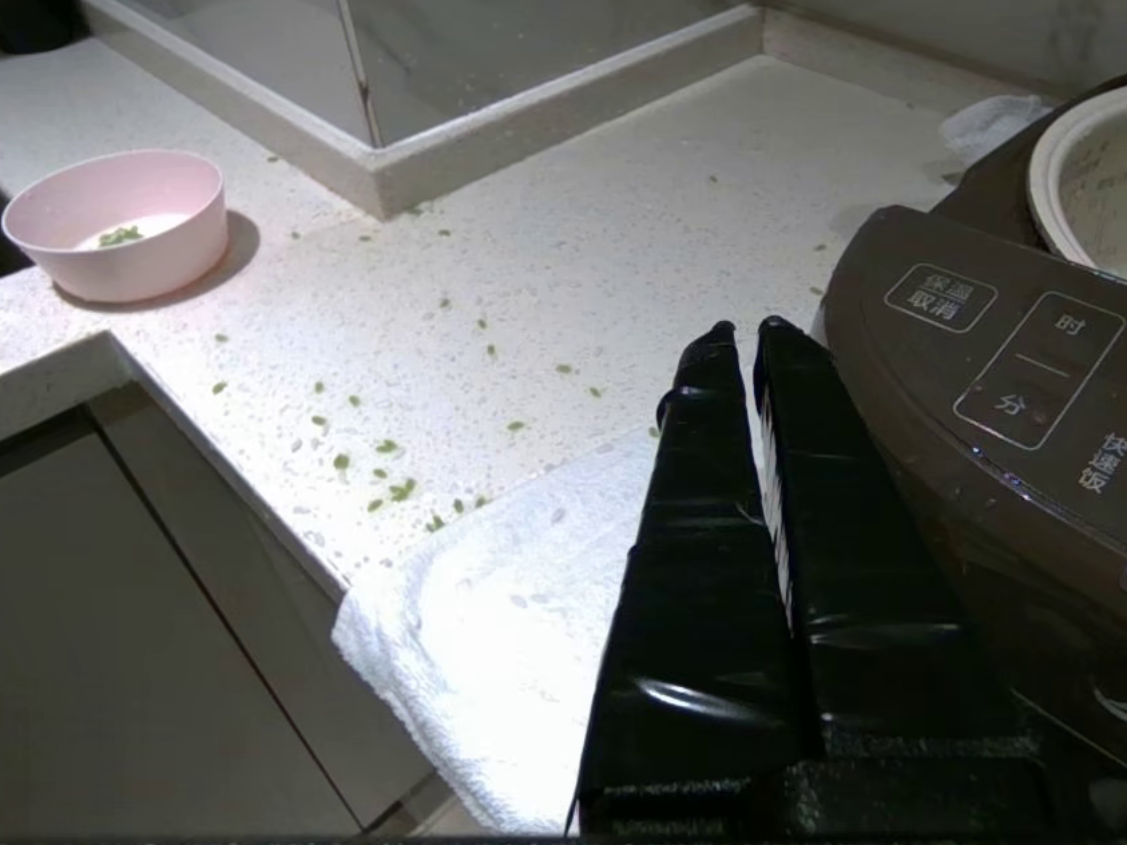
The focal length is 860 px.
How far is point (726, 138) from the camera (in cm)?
67.4
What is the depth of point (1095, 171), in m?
0.337
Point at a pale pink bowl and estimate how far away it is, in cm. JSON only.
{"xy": [150, 191], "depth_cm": 56.5}
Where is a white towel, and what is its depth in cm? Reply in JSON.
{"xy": [471, 626], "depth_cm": 34.6}
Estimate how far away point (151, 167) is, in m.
0.559
